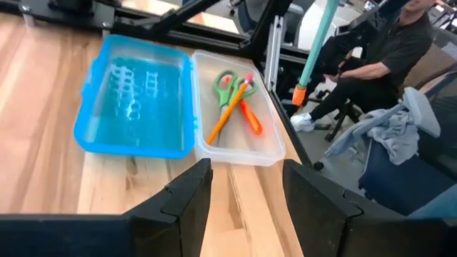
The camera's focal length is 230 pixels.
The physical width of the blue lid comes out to fourteen centimetres.
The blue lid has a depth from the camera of thirty-two centimetres.
